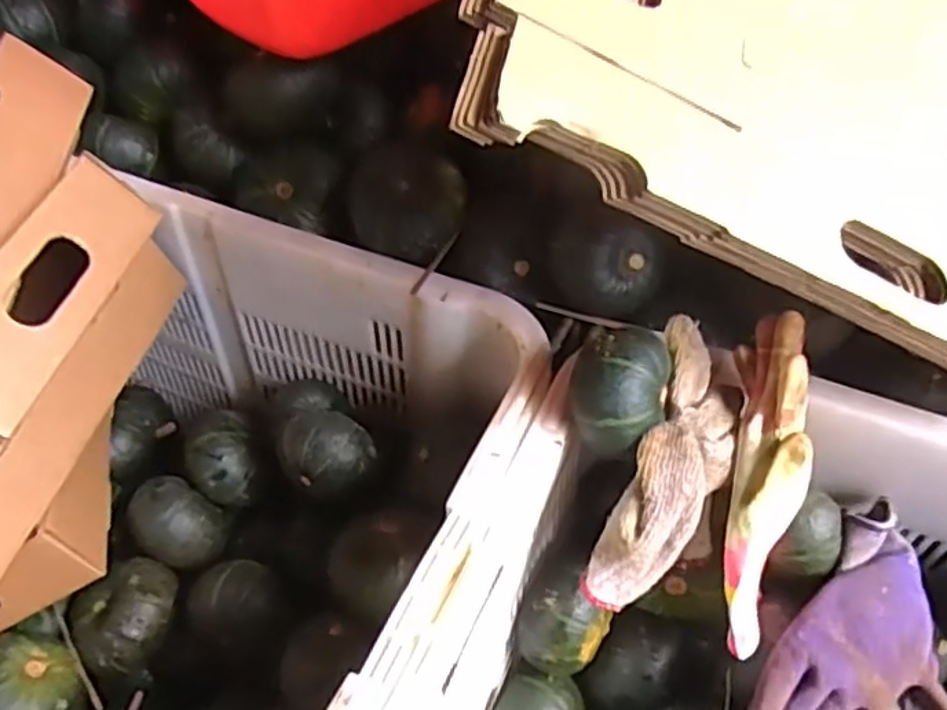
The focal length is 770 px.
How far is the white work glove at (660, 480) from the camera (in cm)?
49.1
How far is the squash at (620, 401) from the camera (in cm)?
49.0
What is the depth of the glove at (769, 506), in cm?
48.1
